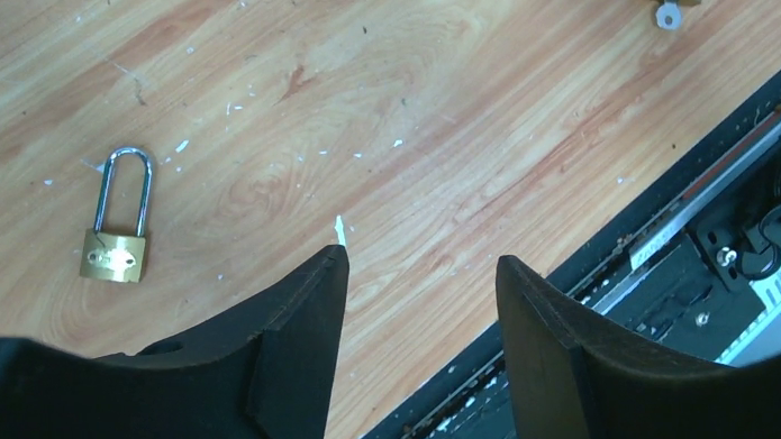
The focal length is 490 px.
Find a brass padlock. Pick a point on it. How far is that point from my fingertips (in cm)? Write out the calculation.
Where the fingertips would meet: at (417, 263), depth ≈ 14.9 cm
Brass padlock: at (115, 253), depth ≈ 25.9 cm
Ahead = object depth − fingertip depth = 25.9 − 14.9 = 11.0 cm
Right of the fingertips ≈ -16.3 cm
Down from the fingertips ≈ 0.9 cm
Total distance = √(ahead² + right² + down²) = √(11.0² + (-16.3)² + 0.9²) = 19.7 cm
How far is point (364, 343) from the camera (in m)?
0.310
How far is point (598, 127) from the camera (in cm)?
34.0
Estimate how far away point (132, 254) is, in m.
0.262
